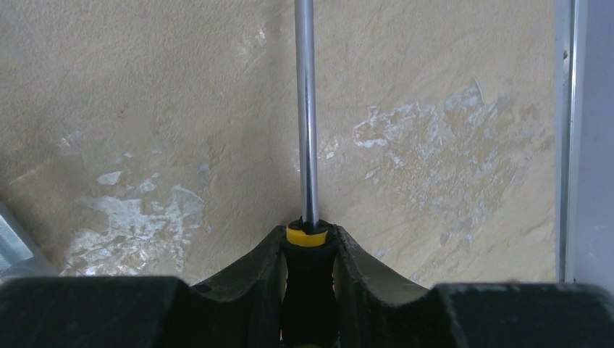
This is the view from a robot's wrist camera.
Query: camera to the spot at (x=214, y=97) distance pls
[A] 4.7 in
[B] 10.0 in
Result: A
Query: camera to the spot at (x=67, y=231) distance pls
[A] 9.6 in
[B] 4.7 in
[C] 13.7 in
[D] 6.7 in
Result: B
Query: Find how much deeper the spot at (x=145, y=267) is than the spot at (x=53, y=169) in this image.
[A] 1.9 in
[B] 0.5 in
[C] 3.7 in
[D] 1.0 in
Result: D
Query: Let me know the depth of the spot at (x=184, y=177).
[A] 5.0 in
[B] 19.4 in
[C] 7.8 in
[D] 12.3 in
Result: A
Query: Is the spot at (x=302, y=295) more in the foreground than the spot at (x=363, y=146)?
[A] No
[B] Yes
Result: B
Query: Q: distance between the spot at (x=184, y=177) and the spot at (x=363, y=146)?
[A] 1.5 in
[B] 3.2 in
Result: B
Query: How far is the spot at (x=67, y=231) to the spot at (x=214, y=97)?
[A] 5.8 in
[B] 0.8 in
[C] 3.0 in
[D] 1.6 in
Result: C
